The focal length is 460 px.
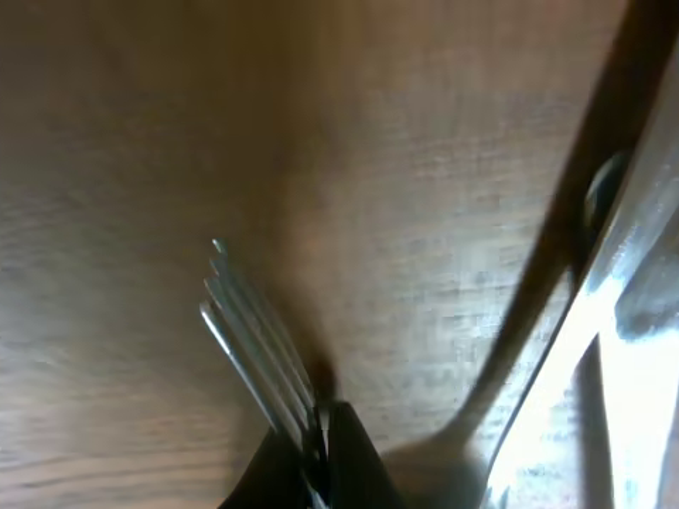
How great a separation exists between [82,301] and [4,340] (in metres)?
0.019

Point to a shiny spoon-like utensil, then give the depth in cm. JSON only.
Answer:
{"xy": [607, 311], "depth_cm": 9.0}

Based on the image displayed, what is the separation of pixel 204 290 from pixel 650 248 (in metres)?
0.081

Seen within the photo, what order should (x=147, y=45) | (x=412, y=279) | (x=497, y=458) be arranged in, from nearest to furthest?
(x=147, y=45) → (x=412, y=279) → (x=497, y=458)

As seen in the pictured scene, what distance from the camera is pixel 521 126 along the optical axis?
0.250 feet

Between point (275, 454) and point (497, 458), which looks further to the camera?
point (497, 458)

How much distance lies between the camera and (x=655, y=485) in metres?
0.115

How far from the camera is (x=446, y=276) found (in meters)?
0.087

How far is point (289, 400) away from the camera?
93mm

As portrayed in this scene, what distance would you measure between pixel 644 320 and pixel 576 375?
0.017m

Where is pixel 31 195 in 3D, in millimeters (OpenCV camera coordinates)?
(-53, -10, 75)

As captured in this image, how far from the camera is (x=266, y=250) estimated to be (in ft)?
0.270

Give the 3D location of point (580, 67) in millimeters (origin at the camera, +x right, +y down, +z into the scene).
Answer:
(37, -29, 73)

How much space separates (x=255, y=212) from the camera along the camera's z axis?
7.9 centimetres

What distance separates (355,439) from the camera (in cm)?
7.4

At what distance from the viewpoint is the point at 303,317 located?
8.9 cm

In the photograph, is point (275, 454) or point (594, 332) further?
point (594, 332)

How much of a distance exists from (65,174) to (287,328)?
0.048m
